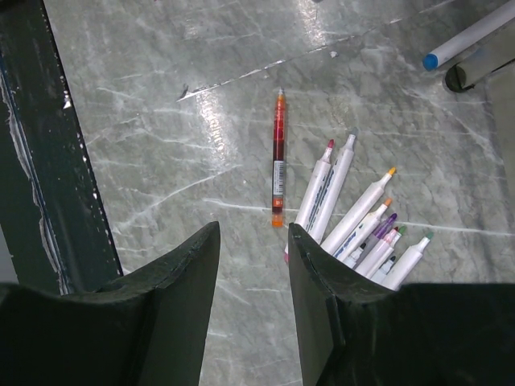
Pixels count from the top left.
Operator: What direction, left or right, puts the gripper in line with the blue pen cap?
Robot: Right.
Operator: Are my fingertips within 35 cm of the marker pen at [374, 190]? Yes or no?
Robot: Yes.
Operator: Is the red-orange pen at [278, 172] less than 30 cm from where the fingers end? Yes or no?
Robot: Yes.
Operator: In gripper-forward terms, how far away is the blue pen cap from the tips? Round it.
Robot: 16 cm.
